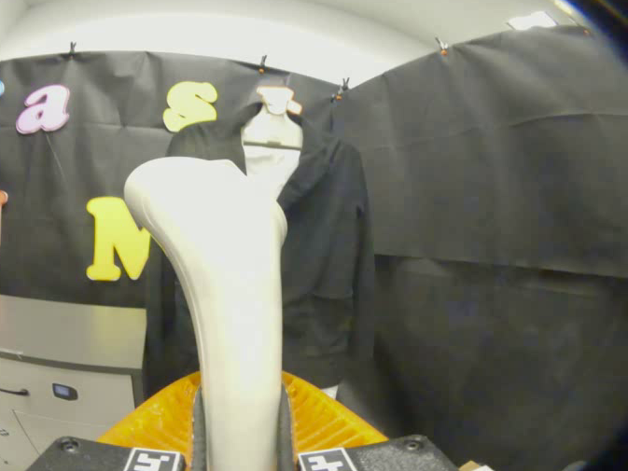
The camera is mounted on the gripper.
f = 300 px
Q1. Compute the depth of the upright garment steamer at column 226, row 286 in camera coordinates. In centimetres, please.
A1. Approx. 11.5 centimetres

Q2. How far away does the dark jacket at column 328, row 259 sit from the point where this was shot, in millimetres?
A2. Approx. 600 millimetres

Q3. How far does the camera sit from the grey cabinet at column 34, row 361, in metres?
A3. Approx. 0.267 metres

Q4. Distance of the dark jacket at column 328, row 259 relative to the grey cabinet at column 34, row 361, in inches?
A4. Approx. 22.9 inches

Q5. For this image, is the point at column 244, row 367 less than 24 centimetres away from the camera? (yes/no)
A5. Yes

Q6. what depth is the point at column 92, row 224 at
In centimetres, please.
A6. Approx. 77.5 centimetres

